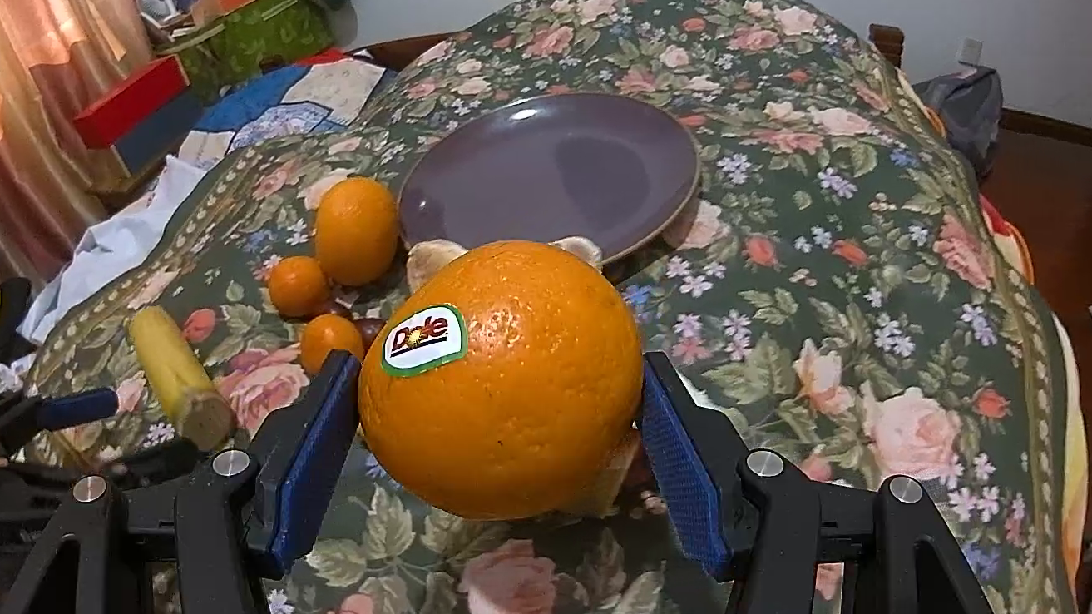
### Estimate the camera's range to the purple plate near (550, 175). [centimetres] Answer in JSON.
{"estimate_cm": 34.3}

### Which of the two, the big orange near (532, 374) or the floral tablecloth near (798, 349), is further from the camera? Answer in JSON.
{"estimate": "floral tablecloth"}

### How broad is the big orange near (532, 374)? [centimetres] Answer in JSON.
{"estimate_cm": 5.9}

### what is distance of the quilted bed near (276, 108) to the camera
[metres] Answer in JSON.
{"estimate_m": 1.011}

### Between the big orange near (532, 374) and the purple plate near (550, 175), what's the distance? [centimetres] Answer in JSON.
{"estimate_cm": 26.3}

